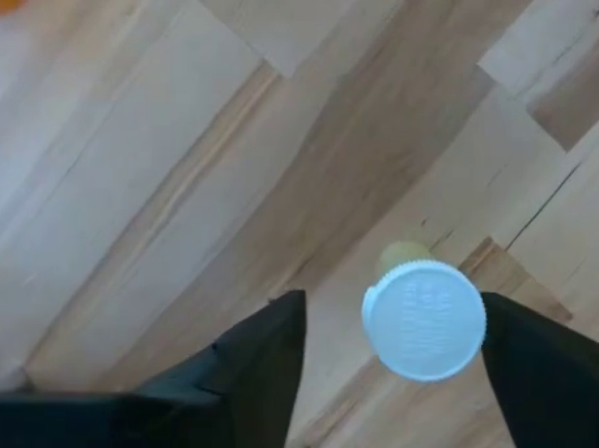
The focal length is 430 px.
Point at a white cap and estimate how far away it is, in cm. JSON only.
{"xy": [424, 312], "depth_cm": 9.1}
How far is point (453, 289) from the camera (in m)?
0.09
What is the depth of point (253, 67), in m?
0.14
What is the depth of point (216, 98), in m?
0.14
